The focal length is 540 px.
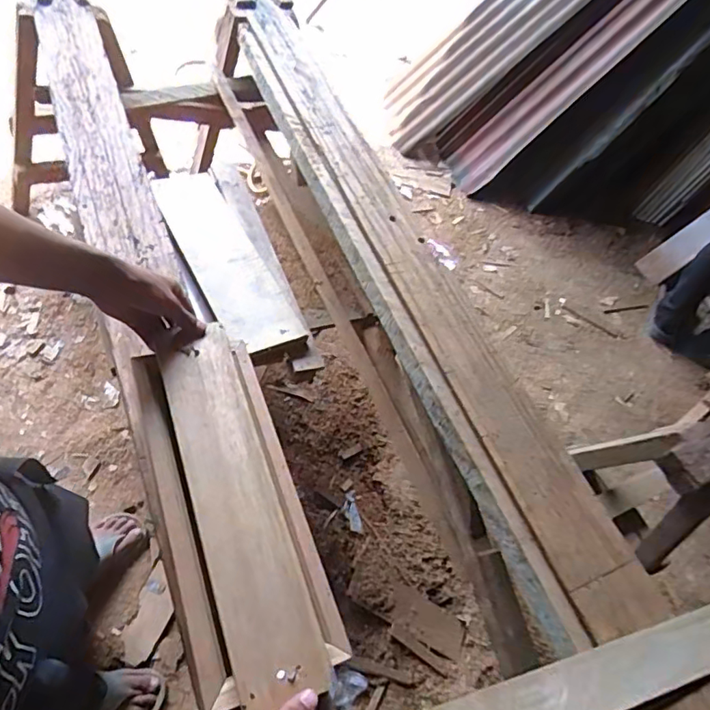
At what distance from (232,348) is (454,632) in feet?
3.435

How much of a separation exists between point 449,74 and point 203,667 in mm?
2474

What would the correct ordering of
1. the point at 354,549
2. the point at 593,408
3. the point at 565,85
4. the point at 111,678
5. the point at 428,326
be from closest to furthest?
the point at 428,326 → the point at 111,678 → the point at 354,549 → the point at 593,408 → the point at 565,85

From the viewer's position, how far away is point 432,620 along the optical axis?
53.62 inches

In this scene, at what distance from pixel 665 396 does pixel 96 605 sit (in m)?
1.794

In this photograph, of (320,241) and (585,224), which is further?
(585,224)

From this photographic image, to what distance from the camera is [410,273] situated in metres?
1.048

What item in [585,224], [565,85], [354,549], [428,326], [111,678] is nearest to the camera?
[428,326]

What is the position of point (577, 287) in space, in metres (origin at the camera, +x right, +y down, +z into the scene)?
(0.826, -0.256, 2.089)

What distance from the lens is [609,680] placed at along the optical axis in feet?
2.245

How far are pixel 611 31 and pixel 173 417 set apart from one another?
2.123 metres

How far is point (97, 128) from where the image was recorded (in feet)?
3.405

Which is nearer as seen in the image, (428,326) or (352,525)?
(428,326)

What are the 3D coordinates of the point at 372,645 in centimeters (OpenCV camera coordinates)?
(3.7, 69.1, 129.4)

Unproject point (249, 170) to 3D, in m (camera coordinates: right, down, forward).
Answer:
(-0.411, -0.711, 2.026)

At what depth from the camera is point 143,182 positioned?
3.276 ft

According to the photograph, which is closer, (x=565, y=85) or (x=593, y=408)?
(x=593, y=408)

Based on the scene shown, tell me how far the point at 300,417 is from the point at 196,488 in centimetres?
101.4

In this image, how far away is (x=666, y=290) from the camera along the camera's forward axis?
6.847 feet

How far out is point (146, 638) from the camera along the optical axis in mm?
1183

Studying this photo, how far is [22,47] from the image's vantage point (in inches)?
49.13

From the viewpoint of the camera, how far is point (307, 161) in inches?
47.15

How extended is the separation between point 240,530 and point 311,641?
12.7 centimetres
